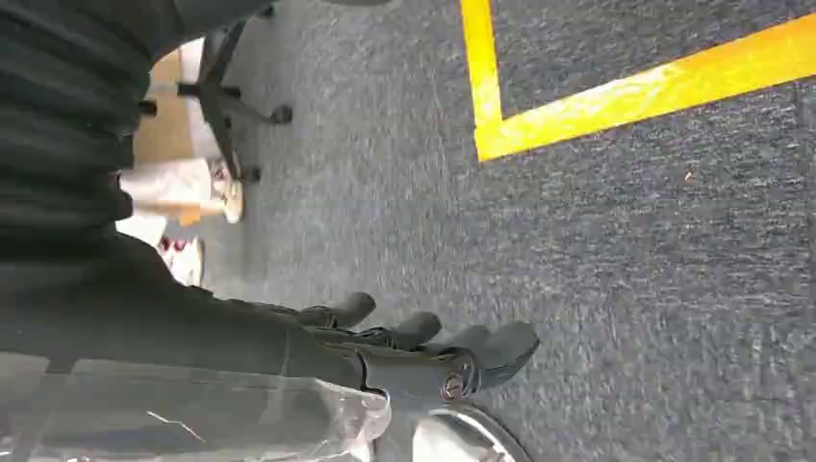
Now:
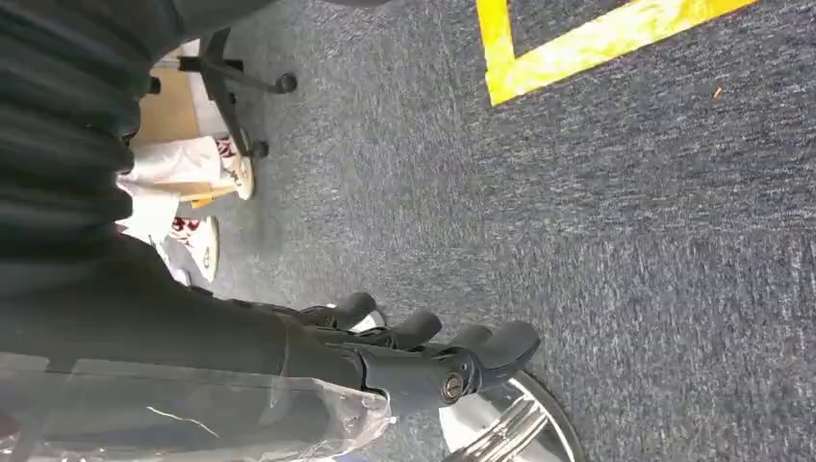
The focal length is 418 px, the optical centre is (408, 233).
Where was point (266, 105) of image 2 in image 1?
[260, 133]
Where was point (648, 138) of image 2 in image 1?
[623, 210]
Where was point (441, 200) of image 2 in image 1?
[426, 246]
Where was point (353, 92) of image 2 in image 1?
[346, 132]
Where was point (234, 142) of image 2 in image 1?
[226, 166]
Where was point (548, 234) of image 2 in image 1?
[526, 291]
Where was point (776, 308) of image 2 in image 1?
[738, 386]
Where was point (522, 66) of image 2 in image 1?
[509, 128]
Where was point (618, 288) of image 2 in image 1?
[591, 350]
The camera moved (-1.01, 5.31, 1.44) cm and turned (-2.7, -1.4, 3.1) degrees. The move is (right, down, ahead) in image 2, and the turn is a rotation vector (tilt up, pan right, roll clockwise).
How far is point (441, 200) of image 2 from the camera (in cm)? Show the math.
Same point in image 1: (426, 246)
Lens distortion: small
With the camera's turn undone = (426, 246) rotated by (2.7, 1.4, -3.1) degrees = (436, 225)
Disparity in y = 225 - 200 = 25 px
Pixels from centre = 225 - 233 = -8 px
Depth = (focal length * move down - pixels from centre * move ahead) / disparity = (418 * 5.31 - (-8) * 1.44) / 25 = (2219.58 - (-11.52)) / 25 = 2231.1 / 25 = 89.2 cm
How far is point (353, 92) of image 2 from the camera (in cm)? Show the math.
Same point in image 1: (346, 132)
Lens distortion: small
With the camera's turn undone = (346, 132) rotated by (2.7, 1.4, -3.1) degrees = (350, 115)
Disparity in y = 115 - 92 = 23 px
Pixels from centre = 115 - 233 = -118 px
Depth = (focal length * move down - pixels from centre * move ahead) / disparity = (418 * 5.31 - (-118) * 1.44) / 23 = (2219.58 - (-169.92)) / 23 = 2389.5 / 23 = 103.9 cm
